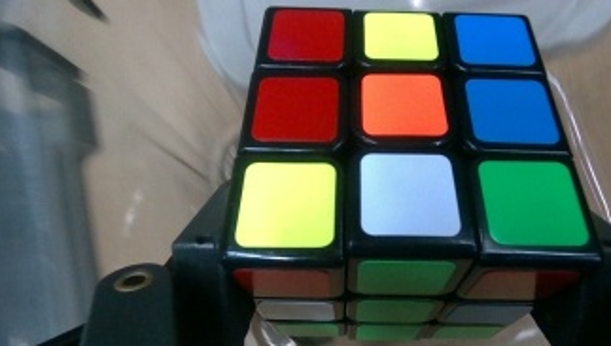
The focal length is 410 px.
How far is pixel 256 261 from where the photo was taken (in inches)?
2.27

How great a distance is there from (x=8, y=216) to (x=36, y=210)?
0.013m

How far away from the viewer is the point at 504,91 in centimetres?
6.8

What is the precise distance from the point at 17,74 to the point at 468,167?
242 mm

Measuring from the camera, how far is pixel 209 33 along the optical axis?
22.8 centimetres

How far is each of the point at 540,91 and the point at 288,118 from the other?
0.144ft

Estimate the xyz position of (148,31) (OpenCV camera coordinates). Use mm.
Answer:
(-84, -77, 232)

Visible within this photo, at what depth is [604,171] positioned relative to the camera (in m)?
0.212

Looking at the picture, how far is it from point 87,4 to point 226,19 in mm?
76

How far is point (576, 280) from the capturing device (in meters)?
0.059

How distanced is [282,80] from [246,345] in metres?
0.158

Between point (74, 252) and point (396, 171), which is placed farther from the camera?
point (74, 252)

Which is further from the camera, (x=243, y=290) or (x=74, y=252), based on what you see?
(x=74, y=252)

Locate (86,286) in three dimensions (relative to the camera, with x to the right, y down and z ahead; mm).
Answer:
(-103, 54, 203)

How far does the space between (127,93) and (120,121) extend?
16 millimetres

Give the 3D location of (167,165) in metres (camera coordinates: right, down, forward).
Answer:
(-0.069, -0.004, 0.215)

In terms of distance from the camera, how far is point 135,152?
0.711 feet

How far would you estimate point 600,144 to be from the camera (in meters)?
0.216

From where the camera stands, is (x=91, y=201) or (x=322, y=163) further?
(x=91, y=201)

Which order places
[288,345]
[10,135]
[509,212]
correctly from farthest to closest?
[10,135] → [288,345] → [509,212]

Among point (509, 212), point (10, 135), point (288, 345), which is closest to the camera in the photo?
point (509, 212)

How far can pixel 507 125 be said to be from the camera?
0.065 metres

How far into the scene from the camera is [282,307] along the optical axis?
0.248ft
